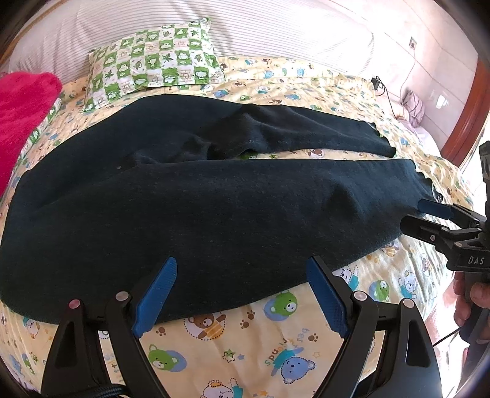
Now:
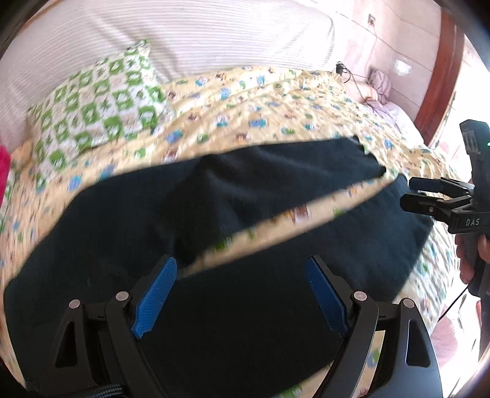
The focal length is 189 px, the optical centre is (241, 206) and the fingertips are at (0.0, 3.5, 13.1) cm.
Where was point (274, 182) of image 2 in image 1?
[299, 127]
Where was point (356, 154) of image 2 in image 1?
[371, 134]
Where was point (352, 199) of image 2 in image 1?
[361, 157]
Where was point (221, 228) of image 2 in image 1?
[250, 143]
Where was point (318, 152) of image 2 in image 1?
[338, 123]
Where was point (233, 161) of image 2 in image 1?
[267, 110]
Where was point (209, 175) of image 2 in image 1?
[246, 116]
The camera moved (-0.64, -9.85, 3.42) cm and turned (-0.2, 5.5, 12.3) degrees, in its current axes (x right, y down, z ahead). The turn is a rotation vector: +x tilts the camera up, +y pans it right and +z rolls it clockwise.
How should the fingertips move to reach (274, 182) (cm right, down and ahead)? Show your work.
Same point in image 1: (299, 127)
Lens distortion: too large to triangulate
Estimated depth ≈ 21.9 cm
Right of the camera ≈ 4.0 cm
Down from the camera ≈ -2.8 cm
Offset = (right, down, depth) - fingertips = (4.0, -2.8, 21.9) - (0.0, 3.5, 13.1) = (4.0, -6.3, 8.8) cm
Would the fingertips close on that exact spot? no
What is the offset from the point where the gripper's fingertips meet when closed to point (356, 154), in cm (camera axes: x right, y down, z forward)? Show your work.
Same point in image 1: (371, 134)
Lens distortion: too large to triangulate
Estimated depth ≈ 26.4 cm
Right of the camera ≈ 19.2 cm
Down from the camera ≈ -8.5 cm
Offset = (right, down, depth) - fingertips = (19.2, -8.5, 26.4) - (0.0, 3.5, 13.1) = (19.2, -12.0, 13.3) cm
Would the fingertips close on that exact spot? no
